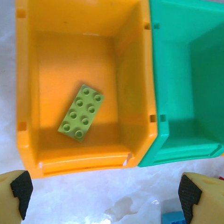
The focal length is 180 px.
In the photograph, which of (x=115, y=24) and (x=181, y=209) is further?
(x=181, y=209)

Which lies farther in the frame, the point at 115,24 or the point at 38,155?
the point at 115,24

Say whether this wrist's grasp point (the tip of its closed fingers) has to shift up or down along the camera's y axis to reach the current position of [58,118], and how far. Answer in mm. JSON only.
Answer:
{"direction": "up", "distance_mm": 27}

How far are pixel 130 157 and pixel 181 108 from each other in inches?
4.82

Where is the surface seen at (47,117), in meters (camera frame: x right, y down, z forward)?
(-0.077, 0.007, 0.215)

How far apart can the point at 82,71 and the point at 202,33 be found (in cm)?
17.2

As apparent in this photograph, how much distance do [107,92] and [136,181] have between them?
12.6 centimetres

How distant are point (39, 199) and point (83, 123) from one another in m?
0.10

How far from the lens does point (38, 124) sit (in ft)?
0.66

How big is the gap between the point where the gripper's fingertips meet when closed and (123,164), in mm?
121

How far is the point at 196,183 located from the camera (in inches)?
3.11

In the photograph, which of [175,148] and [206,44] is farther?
[206,44]

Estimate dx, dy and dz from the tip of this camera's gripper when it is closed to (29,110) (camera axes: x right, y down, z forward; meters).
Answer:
(-0.062, -0.036, 0.048)

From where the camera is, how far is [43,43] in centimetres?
21.8

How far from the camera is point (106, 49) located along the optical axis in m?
0.24

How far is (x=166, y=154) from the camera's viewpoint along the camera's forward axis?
21.8cm

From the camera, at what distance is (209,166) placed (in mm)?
288

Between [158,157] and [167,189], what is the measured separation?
78 mm

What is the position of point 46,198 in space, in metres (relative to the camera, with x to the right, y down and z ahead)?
(-0.078, 0.103, 0.213)

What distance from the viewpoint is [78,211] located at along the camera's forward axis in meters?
0.22

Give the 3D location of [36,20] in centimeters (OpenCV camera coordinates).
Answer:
(-8.1, -9.8, 19.3)

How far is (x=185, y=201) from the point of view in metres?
0.09

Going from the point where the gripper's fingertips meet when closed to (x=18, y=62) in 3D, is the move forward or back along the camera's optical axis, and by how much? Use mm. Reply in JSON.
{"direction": "forward", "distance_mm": 46}

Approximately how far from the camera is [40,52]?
21.6 cm

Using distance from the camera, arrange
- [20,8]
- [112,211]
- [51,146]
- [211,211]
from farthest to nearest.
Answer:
[112,211], [51,146], [20,8], [211,211]

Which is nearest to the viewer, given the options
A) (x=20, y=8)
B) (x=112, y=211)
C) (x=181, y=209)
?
(x=20, y=8)

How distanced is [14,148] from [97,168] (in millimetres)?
99
